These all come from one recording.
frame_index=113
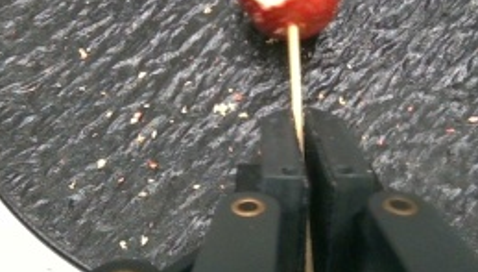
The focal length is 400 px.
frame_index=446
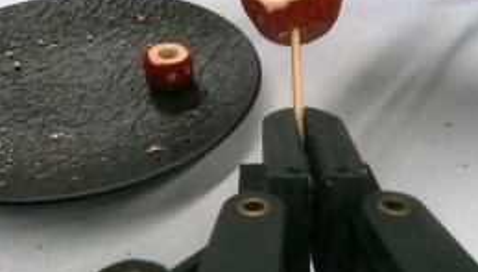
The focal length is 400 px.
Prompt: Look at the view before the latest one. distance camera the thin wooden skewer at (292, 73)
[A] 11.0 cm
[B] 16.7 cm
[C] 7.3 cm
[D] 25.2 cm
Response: A

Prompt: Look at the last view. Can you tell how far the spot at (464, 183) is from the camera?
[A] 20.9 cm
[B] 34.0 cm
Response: A

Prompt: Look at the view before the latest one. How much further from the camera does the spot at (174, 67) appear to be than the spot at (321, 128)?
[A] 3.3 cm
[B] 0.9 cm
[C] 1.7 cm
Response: A

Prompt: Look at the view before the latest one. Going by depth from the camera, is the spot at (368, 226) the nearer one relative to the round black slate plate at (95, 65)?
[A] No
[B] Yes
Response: B

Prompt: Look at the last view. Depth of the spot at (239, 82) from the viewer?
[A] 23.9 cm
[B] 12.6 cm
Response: A

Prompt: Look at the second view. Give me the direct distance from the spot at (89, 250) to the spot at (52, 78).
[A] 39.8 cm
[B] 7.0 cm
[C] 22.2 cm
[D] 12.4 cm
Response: D

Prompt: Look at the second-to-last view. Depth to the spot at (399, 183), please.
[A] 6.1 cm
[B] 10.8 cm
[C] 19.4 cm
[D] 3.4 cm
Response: B

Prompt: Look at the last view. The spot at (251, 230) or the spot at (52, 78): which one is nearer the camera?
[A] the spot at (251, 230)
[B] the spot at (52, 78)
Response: A

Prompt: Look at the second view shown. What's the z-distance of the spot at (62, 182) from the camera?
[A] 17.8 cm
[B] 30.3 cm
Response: A

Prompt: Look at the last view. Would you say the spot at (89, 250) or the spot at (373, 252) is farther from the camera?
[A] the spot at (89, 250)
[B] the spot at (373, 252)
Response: A

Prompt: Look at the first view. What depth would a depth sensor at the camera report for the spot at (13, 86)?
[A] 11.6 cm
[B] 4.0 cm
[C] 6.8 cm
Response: A

